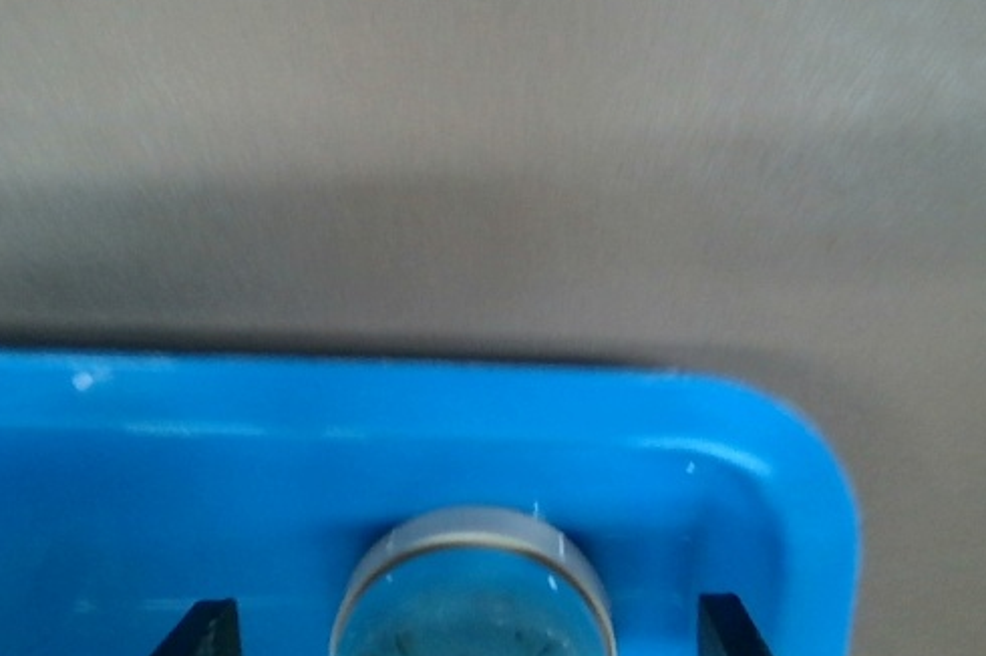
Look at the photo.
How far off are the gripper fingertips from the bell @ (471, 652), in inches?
0.8 inches
